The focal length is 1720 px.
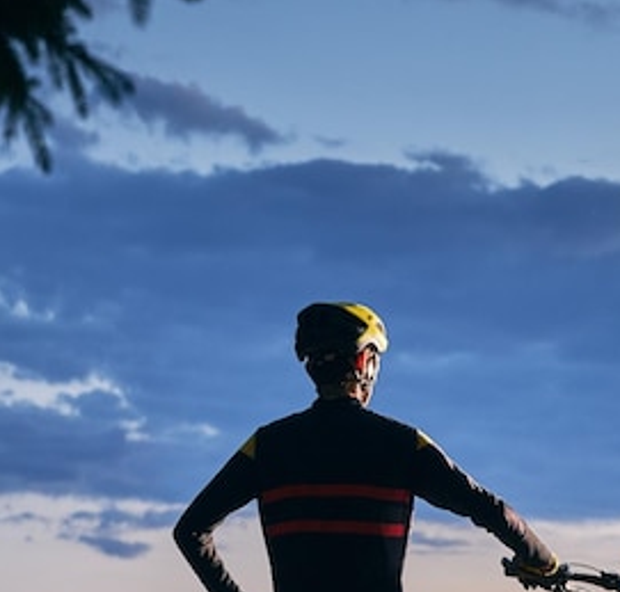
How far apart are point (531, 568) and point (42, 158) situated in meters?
4.62

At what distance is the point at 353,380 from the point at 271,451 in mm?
515

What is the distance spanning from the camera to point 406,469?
7988 millimetres

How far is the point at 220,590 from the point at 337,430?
1.08 m

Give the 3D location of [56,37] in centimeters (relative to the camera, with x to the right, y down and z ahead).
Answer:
(-62, -63, 425)

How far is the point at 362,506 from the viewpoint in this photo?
7878 millimetres

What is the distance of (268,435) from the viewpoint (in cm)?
815

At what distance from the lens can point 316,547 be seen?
25.8 feet

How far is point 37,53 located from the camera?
4270mm

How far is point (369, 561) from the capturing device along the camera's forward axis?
7.85m

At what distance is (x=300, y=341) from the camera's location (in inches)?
321

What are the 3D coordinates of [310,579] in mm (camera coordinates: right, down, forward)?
(0, 1307, 7854)

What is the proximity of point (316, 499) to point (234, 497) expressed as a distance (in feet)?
1.87

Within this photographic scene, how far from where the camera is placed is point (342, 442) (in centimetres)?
796

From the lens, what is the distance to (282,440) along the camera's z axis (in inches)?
318

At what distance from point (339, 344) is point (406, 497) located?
0.78 metres

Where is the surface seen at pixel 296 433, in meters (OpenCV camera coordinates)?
(-0.06, 0.65, 8.05)
